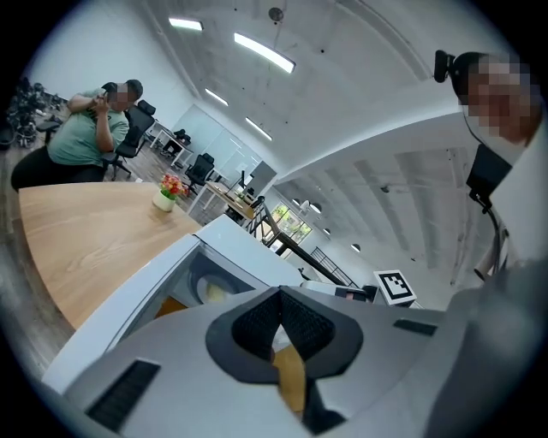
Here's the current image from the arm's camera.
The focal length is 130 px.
Depth of point (x=362, y=195) from the viewer in m? Round it. 3.6 m.
Next: point (x=341, y=193) or point (x=303, y=168), which is closer to the camera? Point (x=303, y=168).
From the viewpoint of this shot, is point (x=351, y=279) under 4 m away? No.
closest to cam between point (x=373, y=228) and point (x=356, y=124)? Point (x=356, y=124).
From where this photo was taken, how far away is point (x=156, y=202) in m? Round it. 0.6 m.
Distance of point (x=373, y=228) relative to point (x=303, y=168) in m? Round it. 4.0 m.
